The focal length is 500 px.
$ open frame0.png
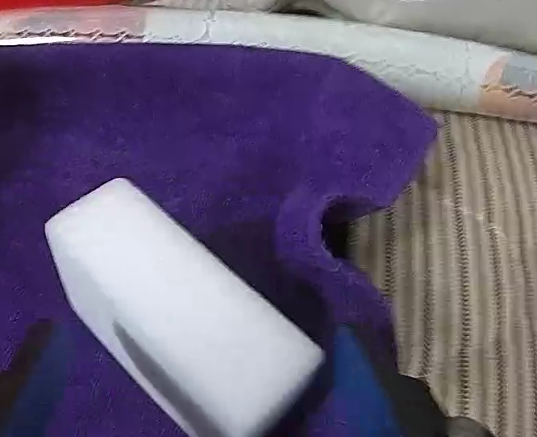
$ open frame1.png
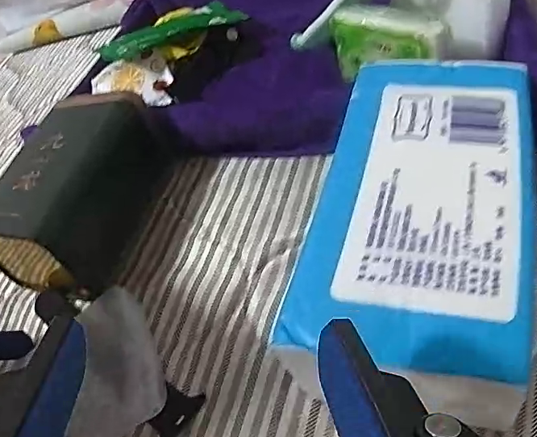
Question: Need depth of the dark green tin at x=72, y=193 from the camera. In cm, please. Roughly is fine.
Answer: Roughly 25 cm

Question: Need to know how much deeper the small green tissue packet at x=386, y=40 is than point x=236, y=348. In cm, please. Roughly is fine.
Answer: Roughly 3 cm

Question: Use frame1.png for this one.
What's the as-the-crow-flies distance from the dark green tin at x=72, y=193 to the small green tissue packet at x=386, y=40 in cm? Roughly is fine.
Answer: Roughly 20 cm

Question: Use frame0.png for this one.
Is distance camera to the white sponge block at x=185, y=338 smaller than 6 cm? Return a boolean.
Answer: False

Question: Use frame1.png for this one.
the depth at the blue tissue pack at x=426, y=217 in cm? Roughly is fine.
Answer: Roughly 18 cm

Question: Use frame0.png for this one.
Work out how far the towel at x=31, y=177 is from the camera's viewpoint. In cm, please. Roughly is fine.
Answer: Roughly 21 cm

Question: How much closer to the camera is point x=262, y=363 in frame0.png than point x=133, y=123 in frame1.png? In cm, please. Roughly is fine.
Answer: 18 cm

